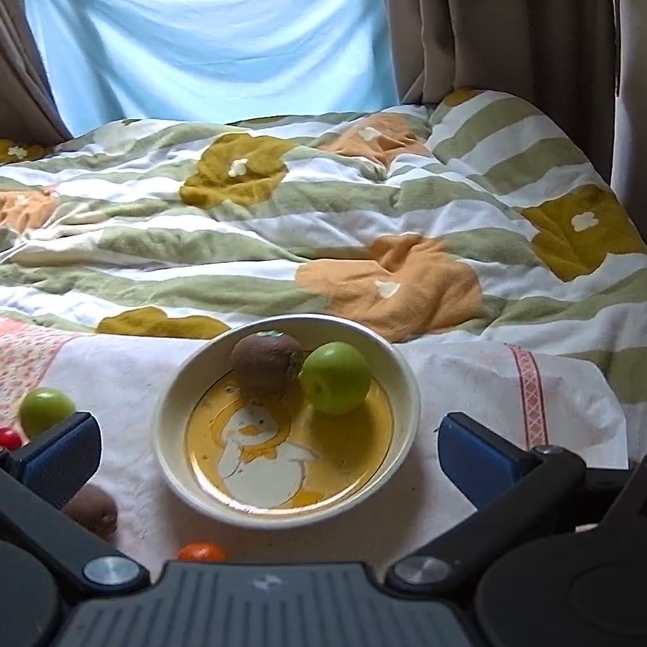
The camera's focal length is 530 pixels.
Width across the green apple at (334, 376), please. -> 2.0 inches.
